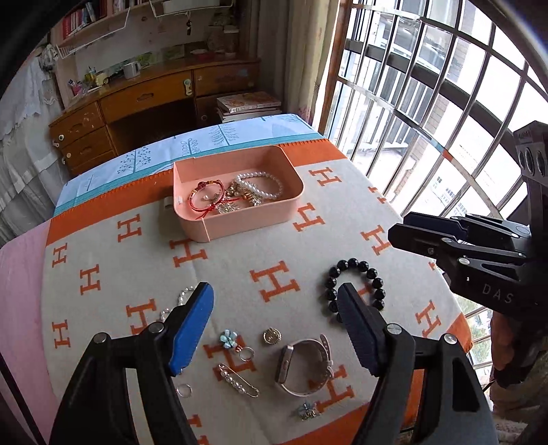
1. Between the pink watch @ column 304, row 366 and the pink box @ column 219, row 229, what's the distance? (in cm)
19.7
2. Compared with the point at column 270, row 73, is the pink watch @ column 304, row 366 farther from the camera?
no
3. Which would the camera see as farther away: the pearl pin @ column 238, row 379 or the blanket @ column 102, row 274?
blanket
4. How far does the gold round charm @ column 271, row 336 lie from the point of view of this shot? (in cm)
21.1
5. Depth reading at the pink box @ column 219, row 229? (in cm)
26.5
6. Of the blue flower charm @ column 228, row 338 and the point at column 326, row 93, which lies nearer to the camera?
blue flower charm @ column 228, row 338
7. Which is the more faraway one, the point at column 231, row 317 or the point at column 189, row 150?
point at column 189, row 150
